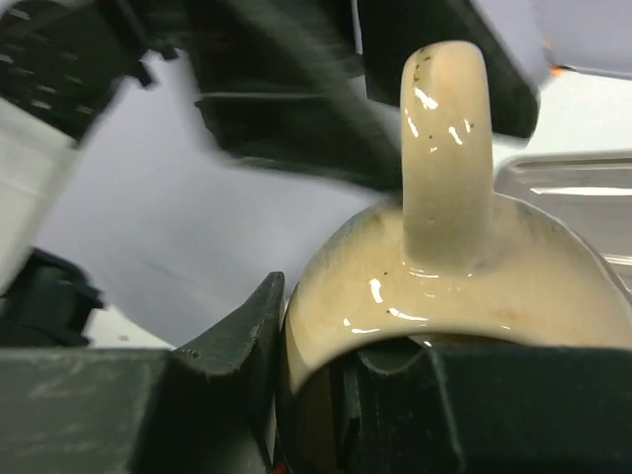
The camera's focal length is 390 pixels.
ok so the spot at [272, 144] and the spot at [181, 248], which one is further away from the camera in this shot spot at [181, 248]
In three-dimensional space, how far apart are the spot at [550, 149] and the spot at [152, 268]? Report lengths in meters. 0.693
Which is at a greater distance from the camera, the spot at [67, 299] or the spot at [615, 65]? spot at [615, 65]
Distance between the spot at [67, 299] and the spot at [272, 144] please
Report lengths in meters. 0.318
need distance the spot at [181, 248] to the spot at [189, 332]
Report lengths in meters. 0.193
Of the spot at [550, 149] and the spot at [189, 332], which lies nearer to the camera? spot at [550, 149]
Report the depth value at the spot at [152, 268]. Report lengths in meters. 0.684
